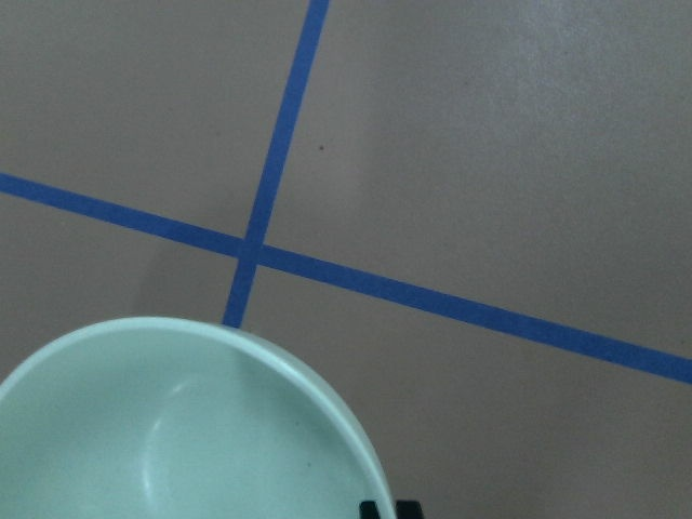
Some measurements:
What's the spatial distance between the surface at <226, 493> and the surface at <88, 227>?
Roughly 0.152 meters
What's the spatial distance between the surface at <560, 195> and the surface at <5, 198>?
Roughly 0.283 meters
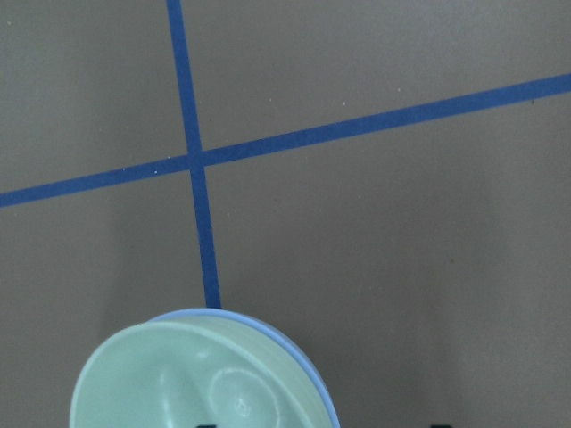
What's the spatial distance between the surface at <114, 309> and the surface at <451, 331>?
Roughly 0.210 meters
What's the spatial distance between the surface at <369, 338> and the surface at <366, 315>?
Roughly 0.013 meters
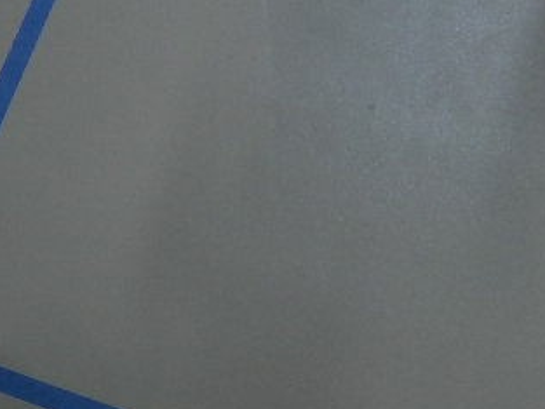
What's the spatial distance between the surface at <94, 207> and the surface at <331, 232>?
Roughly 0.103 meters
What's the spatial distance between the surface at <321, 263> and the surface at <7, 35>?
Roughly 0.173 meters
